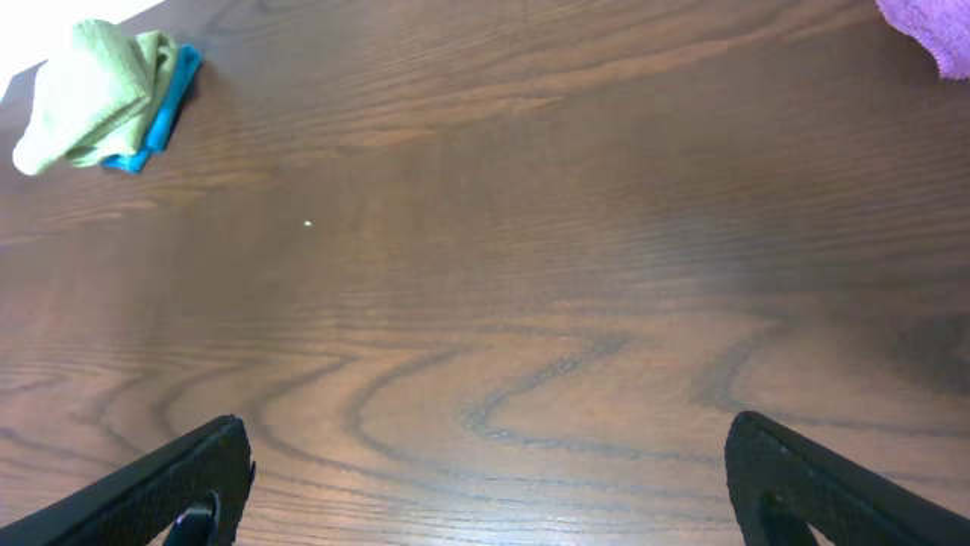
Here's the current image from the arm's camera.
Prompt: In this picture, the purple cloth at [925, 28] is left of the gripper or right?
1: left
2: right
Response: 2

Prompt: the depth at the purple cloth at [925, 28]?
1: 17cm
2: 26cm
Response: 2

